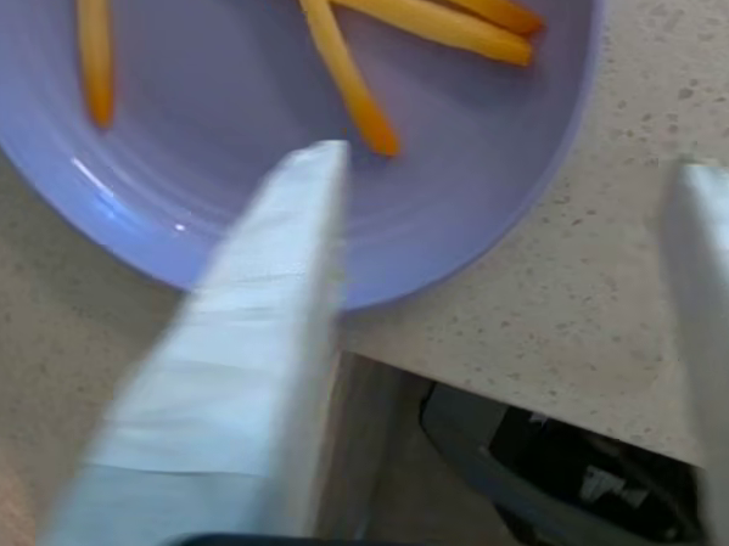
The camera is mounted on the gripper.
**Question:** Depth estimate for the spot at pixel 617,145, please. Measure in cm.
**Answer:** It's about 23.1 centimeters away.

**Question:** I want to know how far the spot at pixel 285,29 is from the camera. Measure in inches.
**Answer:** It's roughly 9.5 inches from the lens.

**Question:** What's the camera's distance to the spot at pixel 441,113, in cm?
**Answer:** Close to 23.8 centimeters.

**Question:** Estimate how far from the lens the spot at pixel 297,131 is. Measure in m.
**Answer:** The spot at pixel 297,131 sits about 0.256 meters away.

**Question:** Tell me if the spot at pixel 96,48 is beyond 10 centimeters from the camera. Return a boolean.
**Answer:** true

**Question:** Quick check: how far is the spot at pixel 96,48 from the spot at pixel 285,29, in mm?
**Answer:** Around 63 millimeters.

